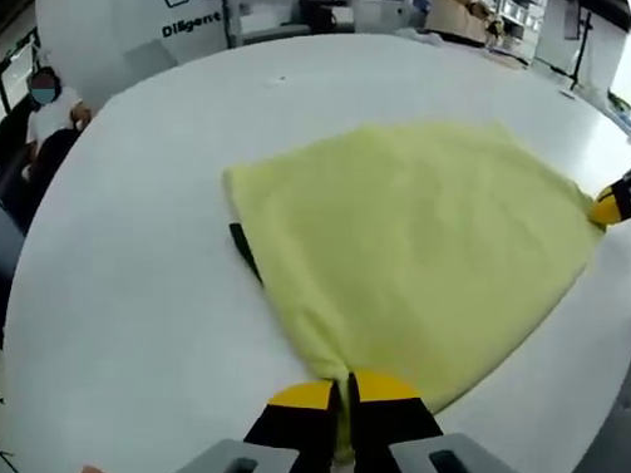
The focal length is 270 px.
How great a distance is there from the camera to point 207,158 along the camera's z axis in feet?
0.806

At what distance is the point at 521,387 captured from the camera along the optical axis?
9.8 centimetres

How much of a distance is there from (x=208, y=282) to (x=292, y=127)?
0.627 feet

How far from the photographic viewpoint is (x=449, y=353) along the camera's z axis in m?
0.113

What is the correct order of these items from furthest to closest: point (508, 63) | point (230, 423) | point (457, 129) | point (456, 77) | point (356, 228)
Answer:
point (508, 63), point (456, 77), point (457, 129), point (356, 228), point (230, 423)

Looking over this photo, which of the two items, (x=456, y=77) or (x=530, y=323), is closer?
(x=530, y=323)

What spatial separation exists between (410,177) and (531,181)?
14.3cm

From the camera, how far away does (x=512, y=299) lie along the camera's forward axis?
128 millimetres

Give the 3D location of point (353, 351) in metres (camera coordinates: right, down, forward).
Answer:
(0.018, 0.056, 0.119)

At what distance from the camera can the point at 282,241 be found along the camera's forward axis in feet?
0.539

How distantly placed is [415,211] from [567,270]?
0.138m

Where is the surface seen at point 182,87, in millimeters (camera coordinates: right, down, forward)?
(-298, -331, 467)

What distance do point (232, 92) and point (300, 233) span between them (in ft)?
1.122

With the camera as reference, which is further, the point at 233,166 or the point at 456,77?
the point at 456,77

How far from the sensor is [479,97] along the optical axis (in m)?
0.373

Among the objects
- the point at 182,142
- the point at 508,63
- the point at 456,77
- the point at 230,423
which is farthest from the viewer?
the point at 508,63

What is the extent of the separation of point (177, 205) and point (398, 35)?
1.208 metres

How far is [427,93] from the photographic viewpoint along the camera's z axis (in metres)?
0.353

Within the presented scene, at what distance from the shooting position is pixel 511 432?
0.083 meters

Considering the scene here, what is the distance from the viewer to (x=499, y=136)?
0.845ft

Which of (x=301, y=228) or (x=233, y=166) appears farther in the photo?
(x=233, y=166)

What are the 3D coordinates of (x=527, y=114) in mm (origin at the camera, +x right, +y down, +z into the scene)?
(396, -248, 350)

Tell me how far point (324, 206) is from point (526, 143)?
0.315 metres
